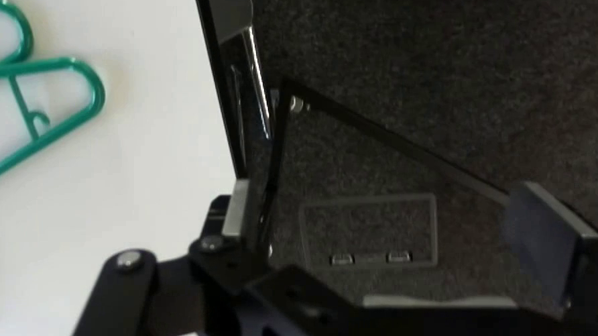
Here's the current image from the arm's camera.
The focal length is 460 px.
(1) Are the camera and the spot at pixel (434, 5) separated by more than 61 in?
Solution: No
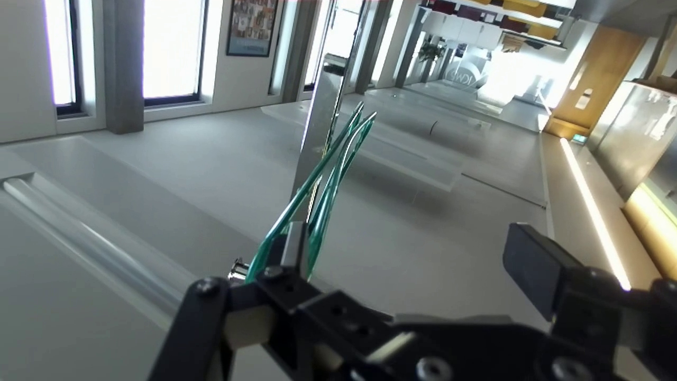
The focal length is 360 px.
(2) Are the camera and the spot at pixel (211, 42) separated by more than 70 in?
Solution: Yes
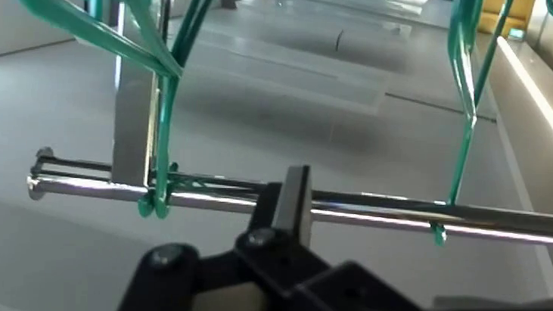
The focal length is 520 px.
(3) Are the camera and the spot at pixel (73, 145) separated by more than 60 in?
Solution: Yes
